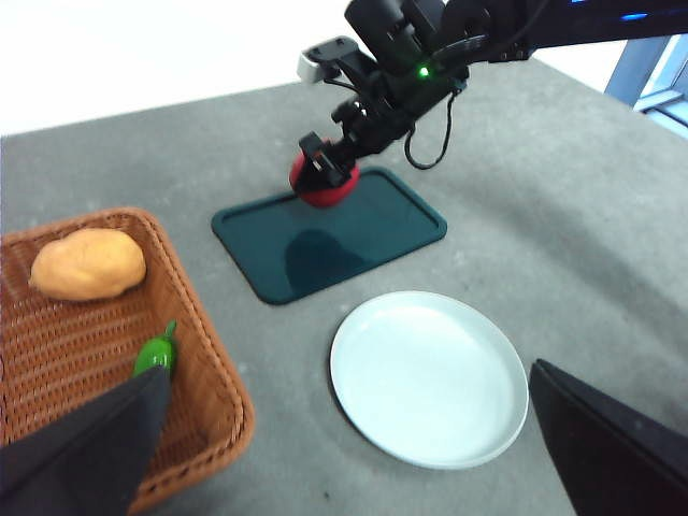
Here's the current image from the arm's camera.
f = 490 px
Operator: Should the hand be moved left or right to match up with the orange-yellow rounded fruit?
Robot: left
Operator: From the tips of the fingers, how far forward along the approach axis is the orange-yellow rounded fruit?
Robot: 30.1 cm
